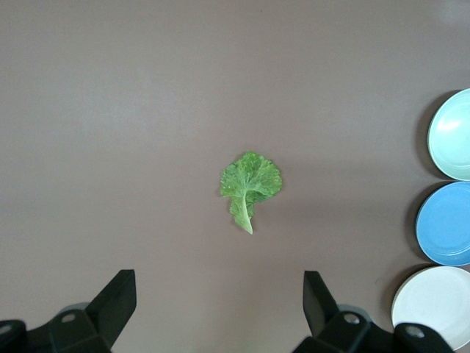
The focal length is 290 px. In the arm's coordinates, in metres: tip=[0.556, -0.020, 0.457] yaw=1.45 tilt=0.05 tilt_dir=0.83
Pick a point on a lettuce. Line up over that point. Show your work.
Lettuce: pixel (250, 183)
Spot straight below the gripper: (224, 184)
Offset right in the image ≈ 0.055 m
Offset up in the image ≈ 0.003 m
Image right, in the arm's axes = (cos(yaw), sin(yaw)) = (cos(1.45), sin(1.45)) = (0.121, 0.993)
Image up, in the arm's axes = (-sin(yaw), cos(yaw)) = (-0.993, 0.121)
Move = offset right · image right + offset up · image up = 0.055 · (0.121, 0.993) + 0.003 · (-0.993, 0.121) = (0.004, 0.055) m
Goal = tip + move = (0.556, -0.020) + (0.004, 0.055) = (0.560, 0.035) m
Length of the move = √(0.004² + 0.055²) = 0.055 m
Lined up before moving (within 0.02 m)? 0.055 ≥ 0.02, so no
